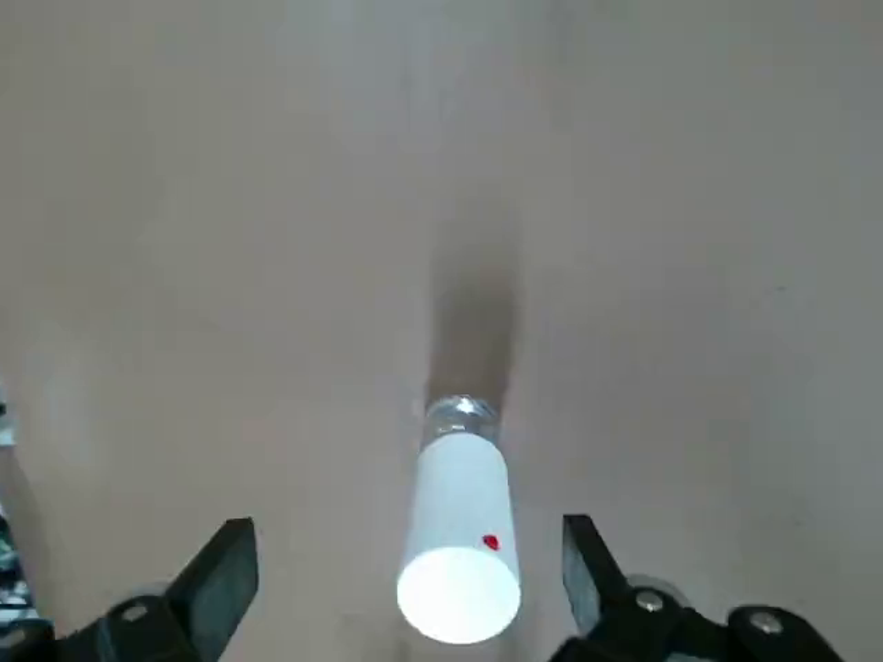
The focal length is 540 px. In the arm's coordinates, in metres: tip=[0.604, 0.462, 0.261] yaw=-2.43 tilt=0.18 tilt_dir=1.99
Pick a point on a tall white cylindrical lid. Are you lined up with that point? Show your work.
Tall white cylindrical lid: at (458, 579)
Going straight down, the gripper lands at: (450, 310)
Gap right in the image ≈ 0.011 m
Gap up in the image ≈ -0.086 m
Image right, in the arm's axes = (cos(yaw), sin(yaw)) = (cos(-2.43), sin(-2.43)) = (-0.757, -0.653)
Image up, in the arm's axes = (-sin(yaw), cos(yaw)) = (0.653, -0.757)
Move = gap right × image right + gap up × image up = 0.011 × (-0.757, -0.653) + (-0.086) × (0.653, -0.757) = (-0.064, 0.058) m
Goal = tip + move = (0.604, 0.462) + (-0.064, 0.058) = (0.540, 0.520) m
Distance to move = √((-0.064)² + 0.058²) = 0.086 m
Lined up (within 0.02 m)? 0.086 ≥ 0.02, so no
